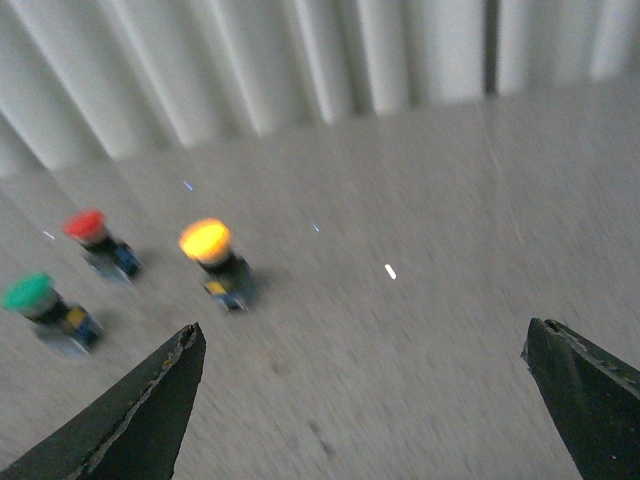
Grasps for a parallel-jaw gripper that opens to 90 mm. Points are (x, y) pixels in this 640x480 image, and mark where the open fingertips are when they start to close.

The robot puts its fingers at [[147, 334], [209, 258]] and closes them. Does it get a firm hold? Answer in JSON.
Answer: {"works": false, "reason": "finger_hits_object"}

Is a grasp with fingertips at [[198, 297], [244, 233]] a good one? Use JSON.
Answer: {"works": true}

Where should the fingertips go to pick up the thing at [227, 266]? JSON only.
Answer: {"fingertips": [[187, 282], [250, 250]]}

